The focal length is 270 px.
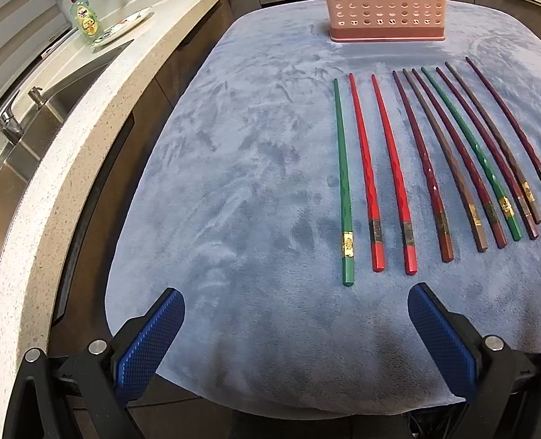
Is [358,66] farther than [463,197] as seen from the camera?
Yes

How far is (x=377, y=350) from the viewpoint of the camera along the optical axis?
6.12 inches

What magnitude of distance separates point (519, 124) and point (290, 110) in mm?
263

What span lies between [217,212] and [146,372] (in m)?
0.177

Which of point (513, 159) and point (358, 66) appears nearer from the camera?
point (513, 159)

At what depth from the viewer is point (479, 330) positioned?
0.136 meters

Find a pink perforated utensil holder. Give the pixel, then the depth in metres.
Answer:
(384,3), 0.261 metres

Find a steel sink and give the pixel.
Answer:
(4, 185)

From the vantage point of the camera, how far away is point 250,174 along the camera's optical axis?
0.252 metres

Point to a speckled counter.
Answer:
(84,132)

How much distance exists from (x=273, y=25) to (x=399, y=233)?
0.456 metres

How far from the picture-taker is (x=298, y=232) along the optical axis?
21.2 cm

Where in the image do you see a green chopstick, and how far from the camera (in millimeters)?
(344,185), 219 millimeters

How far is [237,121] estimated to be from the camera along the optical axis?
0.971 feet

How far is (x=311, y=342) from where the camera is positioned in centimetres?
17.1

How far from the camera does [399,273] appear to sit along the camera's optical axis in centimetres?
17.4

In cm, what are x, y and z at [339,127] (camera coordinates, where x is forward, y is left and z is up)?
(25.0, -6.7, 9.0)

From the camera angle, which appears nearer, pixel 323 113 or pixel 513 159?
pixel 513 159

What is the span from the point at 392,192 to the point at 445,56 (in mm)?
250

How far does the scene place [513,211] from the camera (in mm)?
158

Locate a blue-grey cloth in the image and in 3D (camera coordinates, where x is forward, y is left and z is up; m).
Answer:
(226, 194), at (0.249, 0.040, 0.023)

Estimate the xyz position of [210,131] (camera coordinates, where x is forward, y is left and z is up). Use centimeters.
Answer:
(30.1, 7.1, 10.1)
